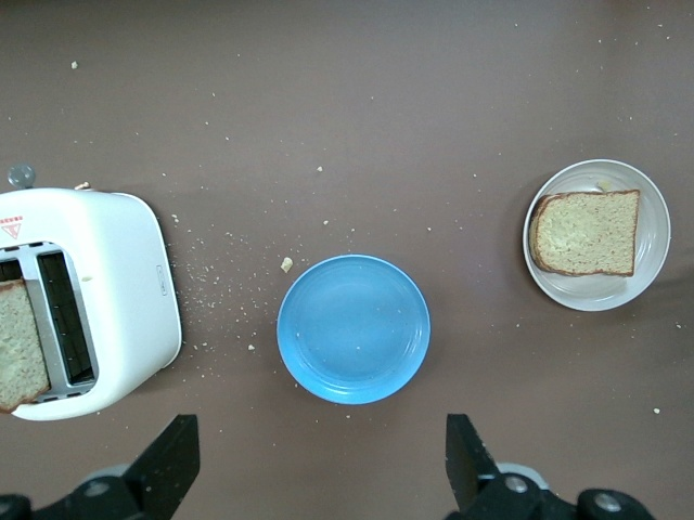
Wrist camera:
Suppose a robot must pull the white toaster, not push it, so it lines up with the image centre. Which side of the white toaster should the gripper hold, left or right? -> right
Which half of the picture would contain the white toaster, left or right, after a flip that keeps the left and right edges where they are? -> left
